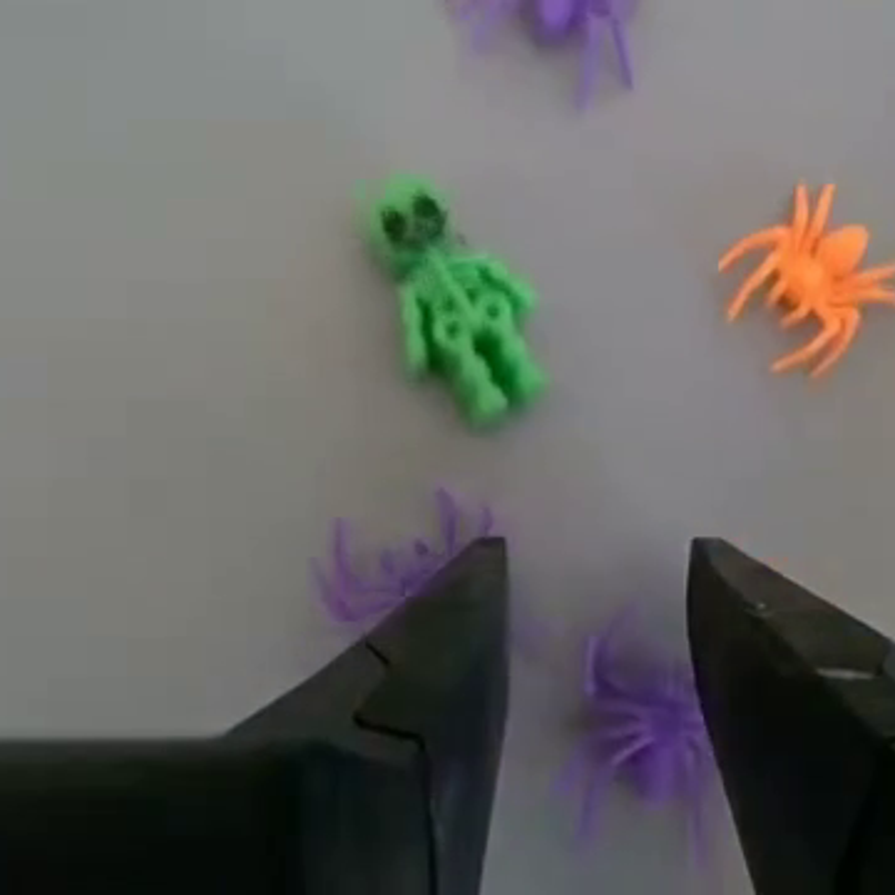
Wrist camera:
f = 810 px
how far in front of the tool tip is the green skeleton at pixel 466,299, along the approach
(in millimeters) 25
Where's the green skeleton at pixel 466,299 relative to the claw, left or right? left
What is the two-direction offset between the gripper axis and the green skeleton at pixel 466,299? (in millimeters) left: 19, up: 34
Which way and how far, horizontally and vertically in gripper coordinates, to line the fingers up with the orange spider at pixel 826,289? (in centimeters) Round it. right: 4, up: 3
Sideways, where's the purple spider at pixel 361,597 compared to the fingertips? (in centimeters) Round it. left: 3
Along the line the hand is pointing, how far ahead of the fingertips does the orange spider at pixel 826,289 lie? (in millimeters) 39
